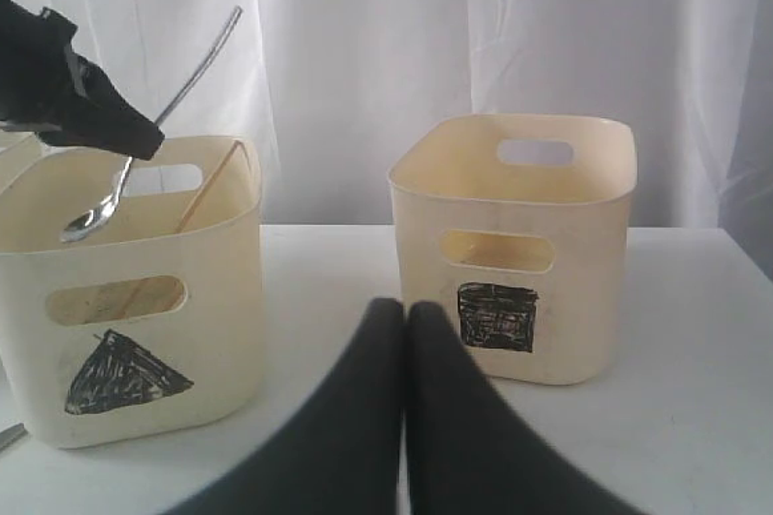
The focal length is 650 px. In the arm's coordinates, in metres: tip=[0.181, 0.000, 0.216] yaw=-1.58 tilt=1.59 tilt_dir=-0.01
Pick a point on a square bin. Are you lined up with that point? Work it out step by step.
Square bin: pixel (544, 321)
Going straight down, the gripper lands: below the image
Error right in the image ≈ 0.085 m
Error up in the image ≈ 0.290 m
Image right, in the arm's axes = (cos(yaw), sin(yaw)) = (cos(-1.58), sin(-1.58)) = (-0.009, -1.000)
Image up, in the arm's axes = (-sin(yaw), cos(yaw)) = (1.000, -0.009)
Move = error right · image right + error up · image up = 0.085 · (-0.009, -1.000) + 0.290 · (1.000, -0.009) = (0.289, -0.088) m
New position = tip + move = (0.181, 0.000) + (0.289, -0.088) = (0.470, -0.088) m
Distance to move = √(0.289² + (-0.088)²) = 0.302 m
Lined up (within 0.02 m)? 0.302 ≥ 0.02, so no
